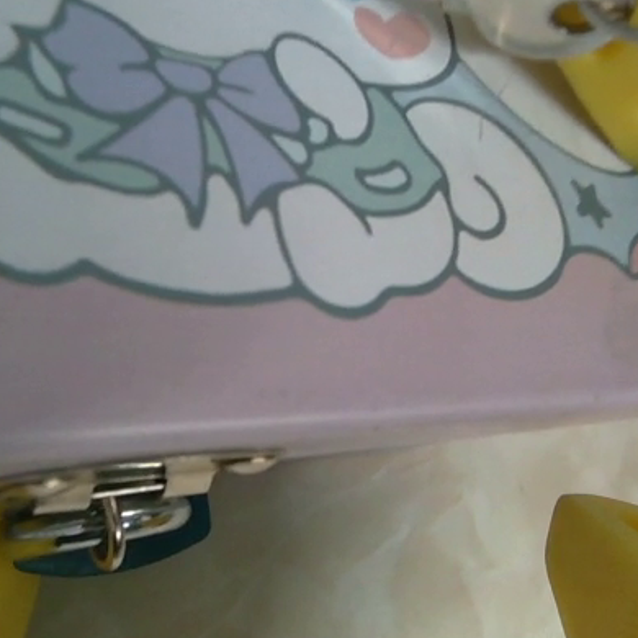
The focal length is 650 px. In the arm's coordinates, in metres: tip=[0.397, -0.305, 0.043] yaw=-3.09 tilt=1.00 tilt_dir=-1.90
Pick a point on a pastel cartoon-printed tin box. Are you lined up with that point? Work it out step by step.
Pastel cartoon-printed tin box: at (136, 188)
Going straight down, the gripper lands at: (225, 535)
Offset right in the image ≈ -0.041 m
Offset up in the image ≈ 0.016 m
Image right, in the arm's axes = (cos(yaw), sin(yaw)) = (cos(-3.09), sin(-3.09)) = (-0.999, -0.052)
Image up, in the arm's axes = (-sin(yaw), cos(yaw)) = (0.052, -0.999)
Move = offset right × image right + offset up × image up = -0.041 × (-0.999, -0.052) + 0.016 × (0.052, -0.999) = (0.042, -0.014) m
Target = tip + move = (0.397, -0.305) + (0.042, -0.014) = (0.439, -0.319) m
Length of the move = √(0.042² + (-0.014)²) = 0.044 m
Lined up (within 0.02 m)? 0.044 ≥ 0.02, so no
